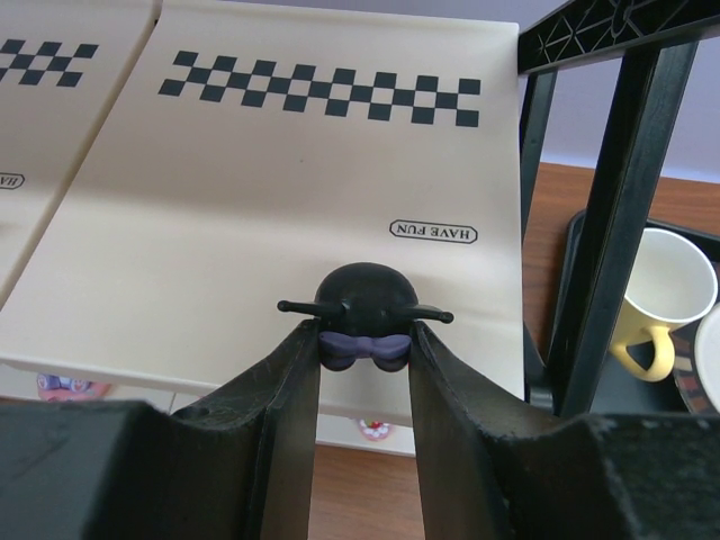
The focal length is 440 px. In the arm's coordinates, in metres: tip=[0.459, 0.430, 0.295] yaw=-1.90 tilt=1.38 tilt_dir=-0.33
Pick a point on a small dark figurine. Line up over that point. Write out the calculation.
Small dark figurine: pixel (366, 308)
Where the gripper would land: (364, 330)
Gap right in the image ≈ 0.000 m
Gap up in the image ≈ 0.002 m
Image right, in the arm's axes = (cos(yaw), sin(yaw)) = (cos(-1.90), sin(-1.90)) = (-0.323, -0.946)
Image up, in the arm's axes = (-sin(yaw), cos(yaw)) = (0.946, -0.323)
Move = gap right × image right + gap up × image up = 0.000 × (-0.323, -0.946) + 0.002 × (0.946, -0.323) = (0.002, -0.001) m
Target = tip + move = (0.459, 0.430) + (0.002, -0.001) = (0.461, 0.429) m
Length of the move = √(0.002² + (-0.001)²) = 0.002 m
Already lined up (within 0.02 m)? 0.002 < 0.02, so yes
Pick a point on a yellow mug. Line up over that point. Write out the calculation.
Yellow mug: pixel (671, 291)
Where the gripper would land: (364, 330)
Gap right in the image ≈ 0.234 m
Gap up in the image ≈ 0.100 m
Image right, in the arm's axes = (cos(yaw), sin(yaw)) = (cos(-1.90), sin(-1.90)) = (-0.323, -0.946)
Image up, in the arm's axes = (-sin(yaw), cos(yaw)) = (0.946, -0.323)
Move = gap right × image right + gap up × image up = 0.234 × (-0.323, -0.946) + 0.100 × (0.946, -0.323) = (0.019, -0.254) m
Target = tip + move = (0.459, 0.430) + (0.019, -0.254) = (0.478, 0.176) m
Length of the move = √(0.019² + (-0.254)²) = 0.255 m
Already lined up (within 0.02 m)? 0.255 ≥ 0.02, so no
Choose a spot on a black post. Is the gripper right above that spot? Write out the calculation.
Black post: pixel (654, 75)
Where the gripper would land: (364, 330)
Gap right in the image ≈ 0.092 m
Gap up in the image ≈ 0.064 m
Image right, in the arm's axes = (cos(yaw), sin(yaw)) = (cos(-1.90), sin(-1.90)) = (-0.323, -0.946)
Image up, in the arm's axes = (-sin(yaw), cos(yaw)) = (0.946, -0.323)
Move = gap right × image right + gap up × image up = 0.092 × (-0.323, -0.946) + 0.064 × (0.946, -0.323) = (0.031, -0.108) m
Target = tip + move = (0.459, 0.430) + (0.031, -0.108) = (0.490, 0.322) m
Length of the move = √(0.031² + (-0.108)²) = 0.112 m
Lined up (within 0.02 m)? 0.112 ≥ 0.02, so no
